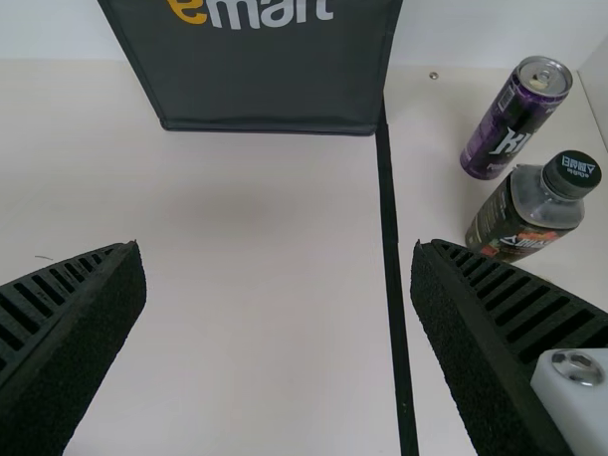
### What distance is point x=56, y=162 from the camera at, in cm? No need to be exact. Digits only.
51

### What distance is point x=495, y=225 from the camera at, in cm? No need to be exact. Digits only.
40

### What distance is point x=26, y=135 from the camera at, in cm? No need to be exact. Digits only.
53

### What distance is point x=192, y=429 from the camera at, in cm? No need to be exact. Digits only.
38

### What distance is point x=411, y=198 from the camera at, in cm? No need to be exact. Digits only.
49

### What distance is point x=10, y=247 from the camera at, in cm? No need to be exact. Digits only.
46

